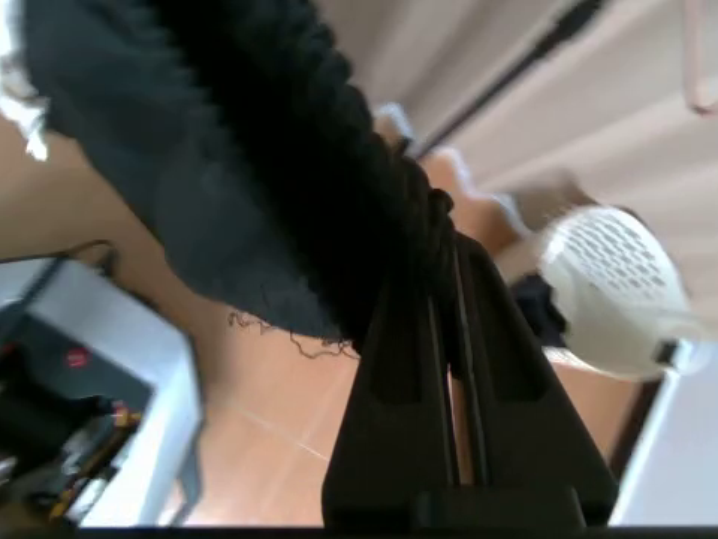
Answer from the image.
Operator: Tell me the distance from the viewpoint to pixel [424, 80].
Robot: Close to 1.106 metres.
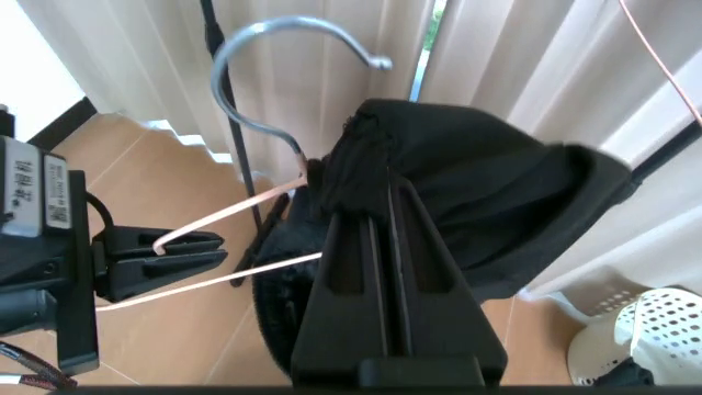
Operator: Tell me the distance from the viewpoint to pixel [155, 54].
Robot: Close to 1.151 metres.
